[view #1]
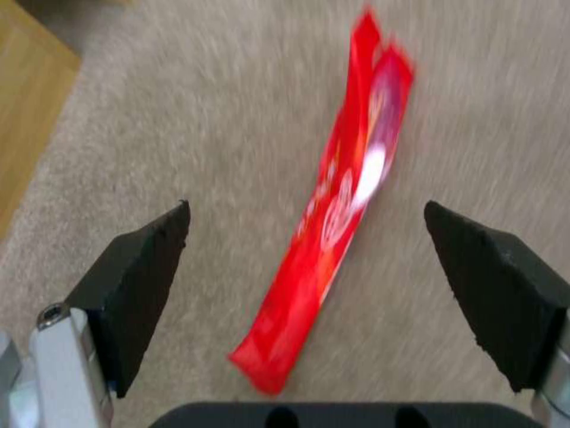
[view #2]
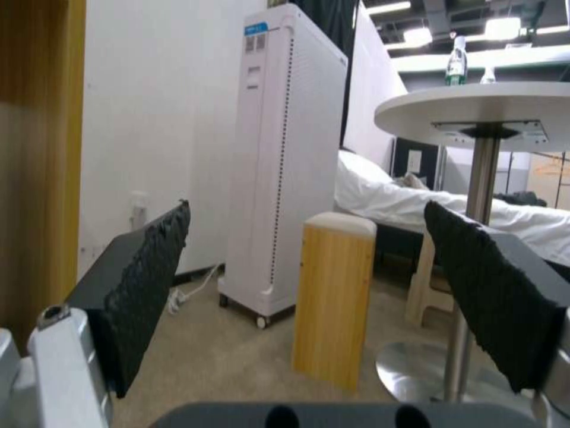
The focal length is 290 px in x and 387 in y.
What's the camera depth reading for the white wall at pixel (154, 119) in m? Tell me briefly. Looks like 1.306 m.
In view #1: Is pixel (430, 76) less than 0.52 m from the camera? Yes.
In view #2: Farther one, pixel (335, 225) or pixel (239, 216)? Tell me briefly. Pixel (239, 216) lies farther out.
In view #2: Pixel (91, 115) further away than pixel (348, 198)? No.
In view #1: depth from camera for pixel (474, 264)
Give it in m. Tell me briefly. Pixel (474, 264) sits about 0.095 m away.
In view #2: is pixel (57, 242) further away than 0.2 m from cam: Yes.
